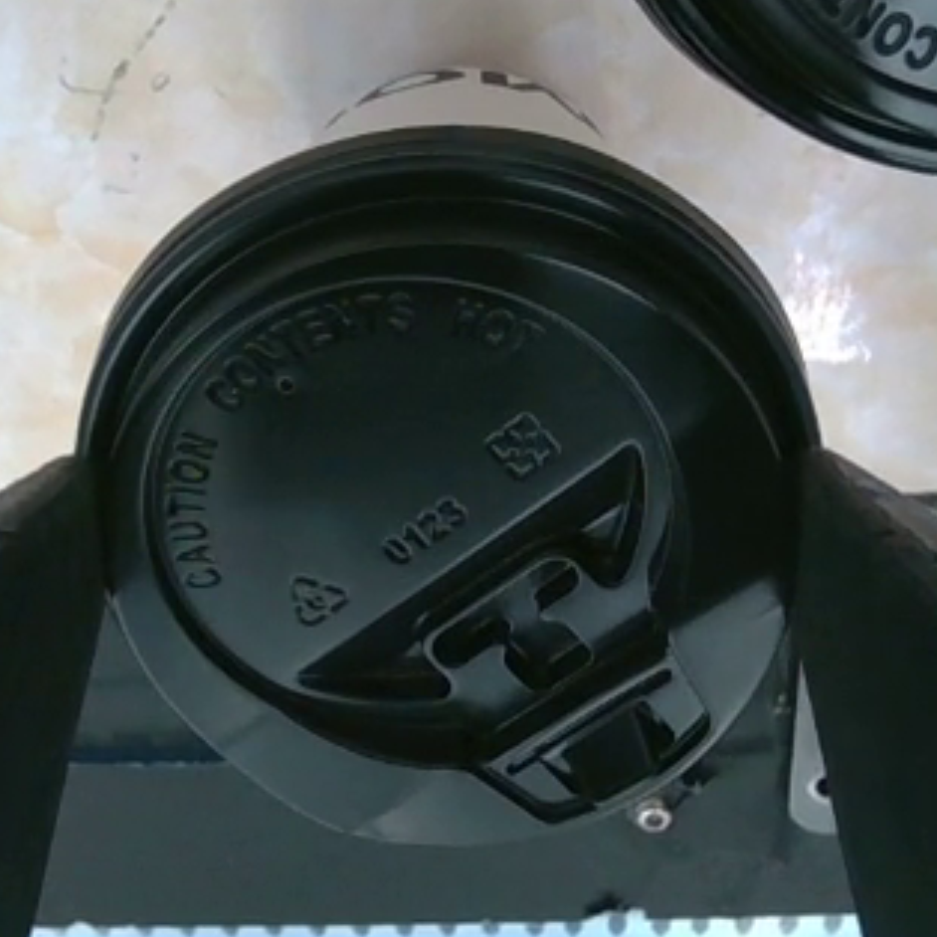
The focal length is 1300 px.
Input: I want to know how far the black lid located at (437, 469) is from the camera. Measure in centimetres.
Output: 13.6
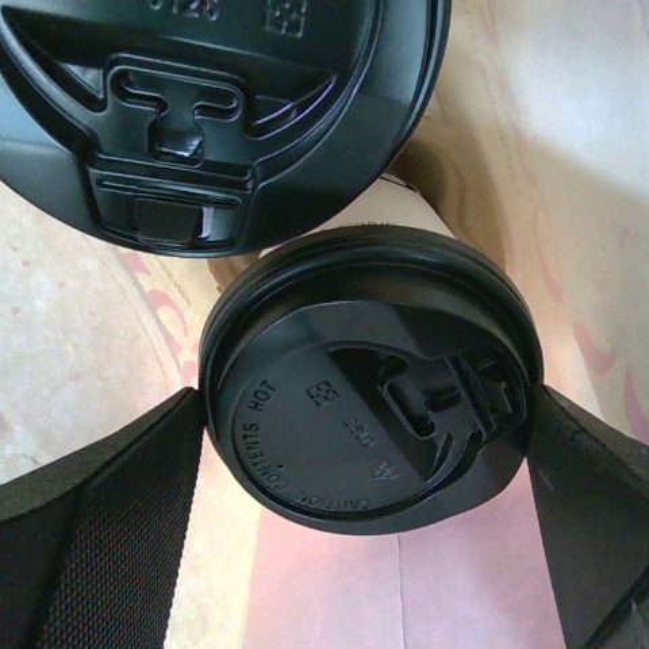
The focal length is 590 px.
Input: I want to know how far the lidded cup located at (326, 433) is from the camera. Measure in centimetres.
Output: 13.4
